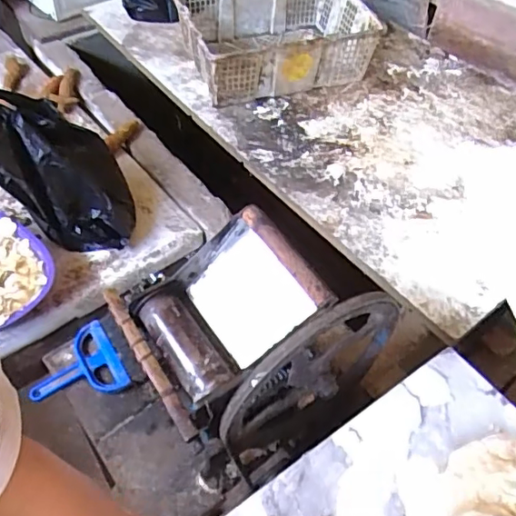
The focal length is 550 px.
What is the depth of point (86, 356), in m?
0.873
